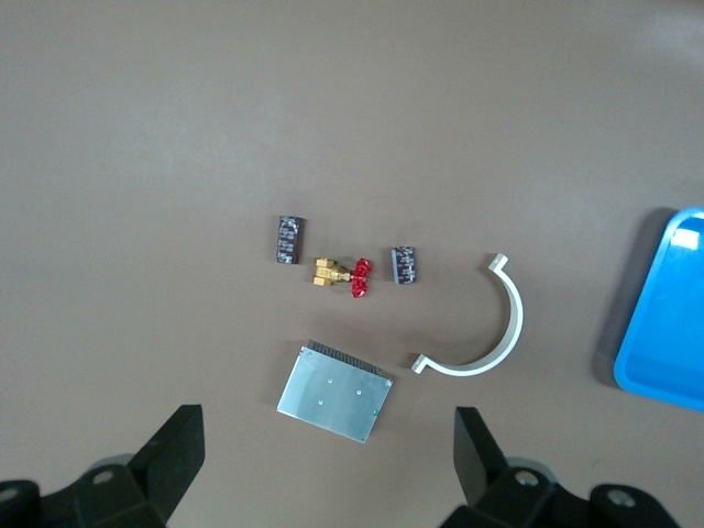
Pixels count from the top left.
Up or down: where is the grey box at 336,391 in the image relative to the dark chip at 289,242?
down
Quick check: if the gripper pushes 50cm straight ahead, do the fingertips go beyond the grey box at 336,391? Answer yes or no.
yes
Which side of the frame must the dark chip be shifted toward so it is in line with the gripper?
right
